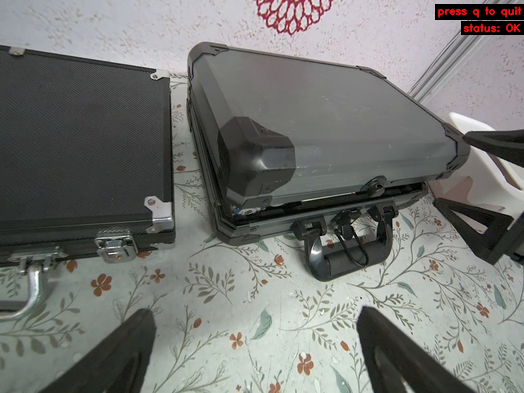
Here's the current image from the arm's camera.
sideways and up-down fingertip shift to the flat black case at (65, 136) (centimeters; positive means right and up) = [-17.0, 4.5]
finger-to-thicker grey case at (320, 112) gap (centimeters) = 17.5
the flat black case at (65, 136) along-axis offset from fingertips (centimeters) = 12.9
